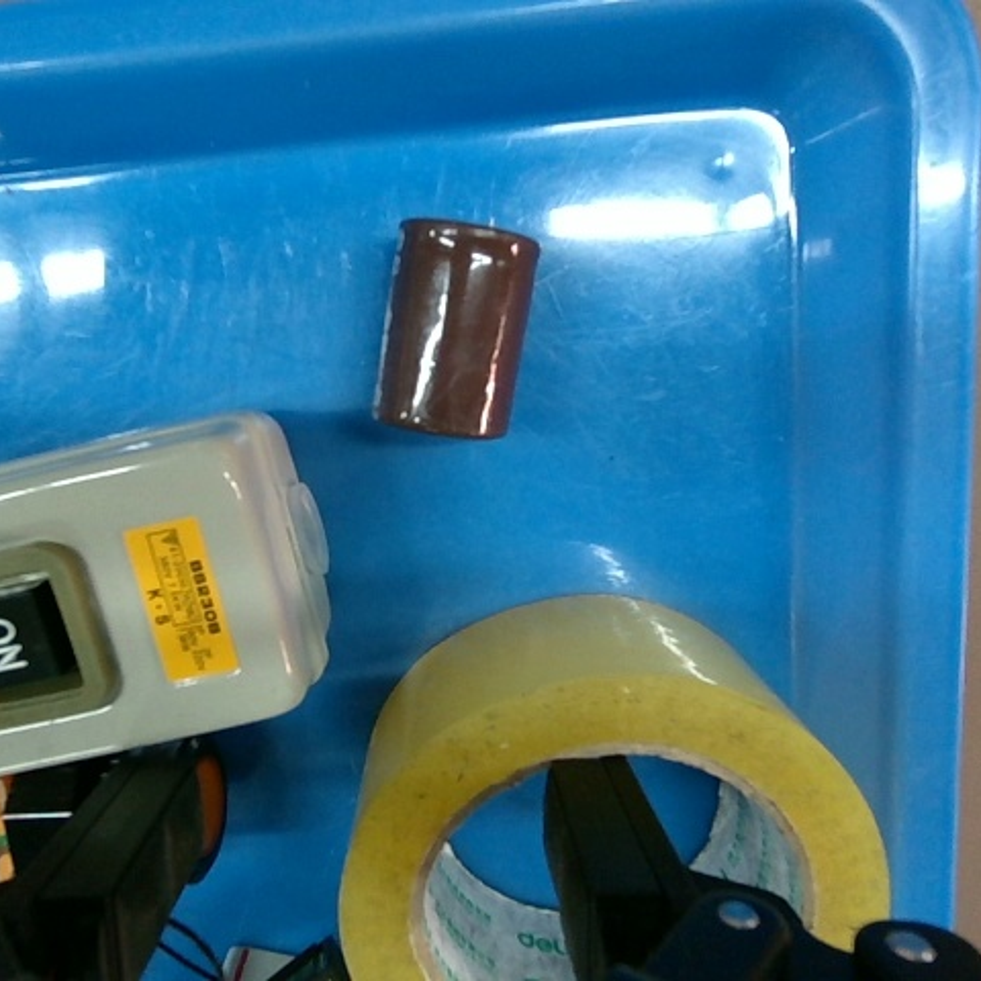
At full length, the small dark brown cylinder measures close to 4.1cm.
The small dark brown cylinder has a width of 2.9cm.
